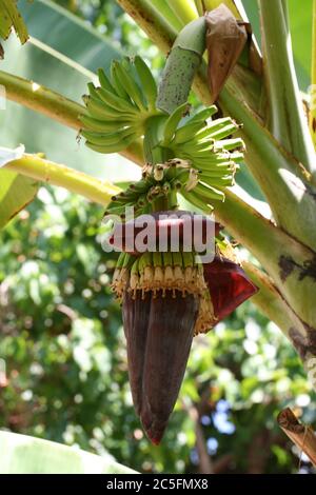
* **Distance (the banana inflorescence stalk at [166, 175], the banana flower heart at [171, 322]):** 0.21m.
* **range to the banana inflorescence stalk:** 1.77m.
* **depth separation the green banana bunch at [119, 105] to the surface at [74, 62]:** 0.93m.
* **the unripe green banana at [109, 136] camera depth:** 1.96m.
